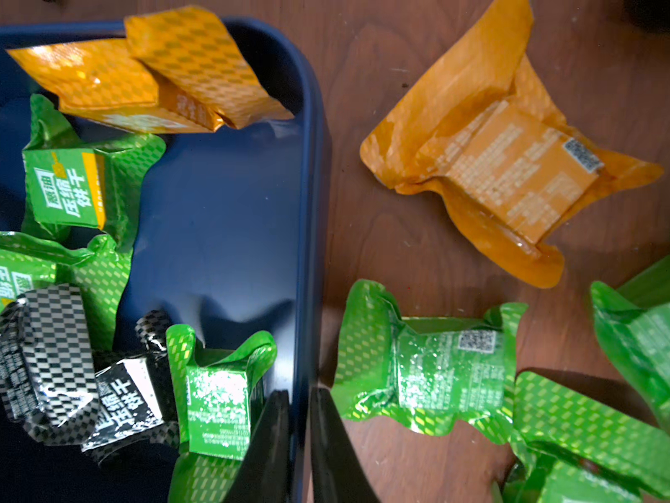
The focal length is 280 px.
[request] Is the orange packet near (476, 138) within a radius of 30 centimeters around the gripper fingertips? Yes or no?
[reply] yes
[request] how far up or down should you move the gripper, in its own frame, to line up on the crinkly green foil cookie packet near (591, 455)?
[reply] down: 3.3 centimeters
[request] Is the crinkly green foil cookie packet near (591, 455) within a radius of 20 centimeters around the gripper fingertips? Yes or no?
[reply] yes
